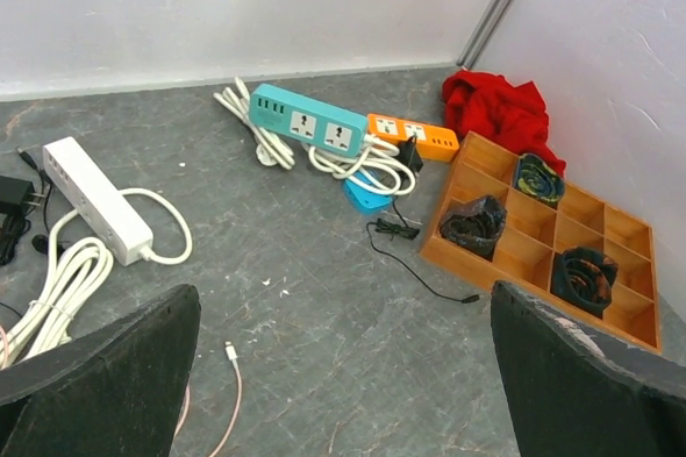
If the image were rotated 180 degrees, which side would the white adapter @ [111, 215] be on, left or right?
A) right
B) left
A)
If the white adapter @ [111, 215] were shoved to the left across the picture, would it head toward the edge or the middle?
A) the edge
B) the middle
A)
